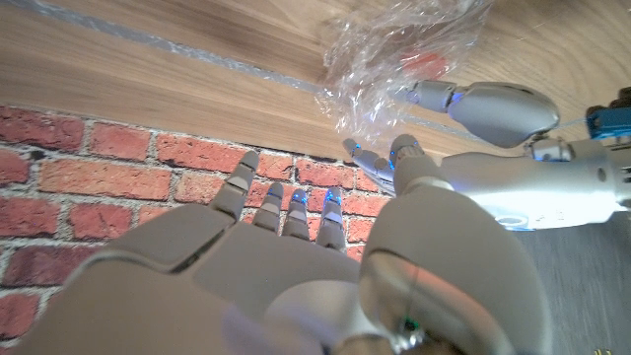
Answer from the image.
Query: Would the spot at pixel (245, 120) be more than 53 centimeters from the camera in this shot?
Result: No
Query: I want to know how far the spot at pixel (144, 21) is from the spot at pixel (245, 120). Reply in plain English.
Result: Straight-line distance, the spot at pixel (144, 21) to the spot at pixel (245, 120): 19.6 centimeters.
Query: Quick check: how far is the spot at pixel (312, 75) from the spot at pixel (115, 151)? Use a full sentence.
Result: The Euclidean distance from the spot at pixel (312, 75) to the spot at pixel (115, 151) measures 39.9 centimeters.
